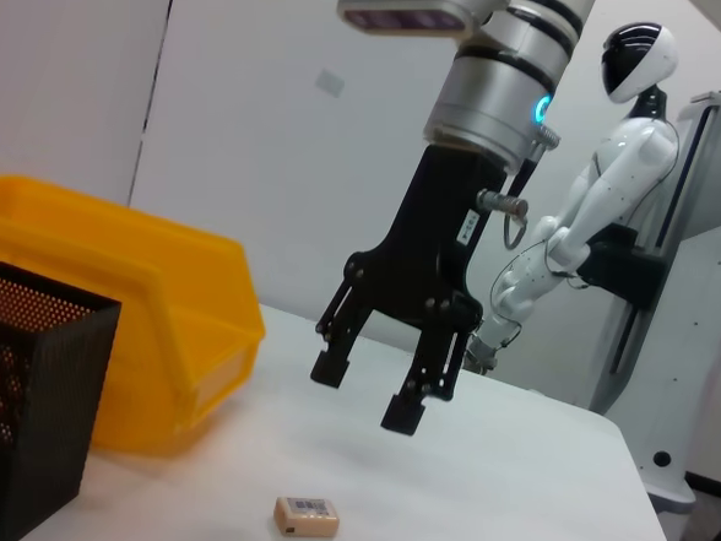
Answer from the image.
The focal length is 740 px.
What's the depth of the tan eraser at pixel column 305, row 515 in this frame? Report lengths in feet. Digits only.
1.4
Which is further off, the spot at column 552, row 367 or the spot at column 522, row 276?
spot at column 552, row 367
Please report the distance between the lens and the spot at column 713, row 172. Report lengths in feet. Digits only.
6.3
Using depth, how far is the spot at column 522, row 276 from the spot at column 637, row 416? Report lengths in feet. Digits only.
1.6
